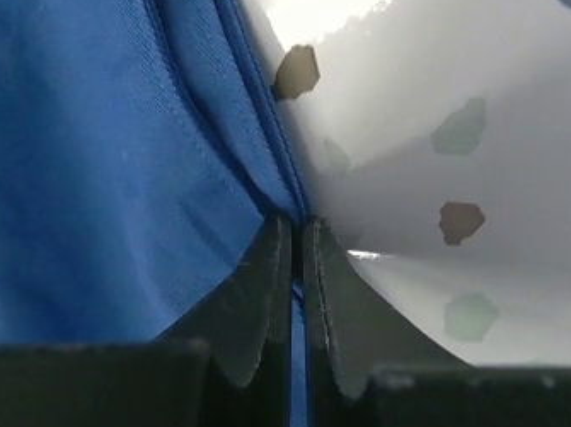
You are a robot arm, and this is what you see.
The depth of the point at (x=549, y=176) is 122 mm.
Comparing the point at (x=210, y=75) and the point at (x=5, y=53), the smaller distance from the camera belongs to the point at (x=210, y=75).
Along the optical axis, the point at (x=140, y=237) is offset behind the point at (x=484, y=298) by 25 mm.
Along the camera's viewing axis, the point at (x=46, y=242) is 188 mm out.
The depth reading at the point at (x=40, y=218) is 185 mm.
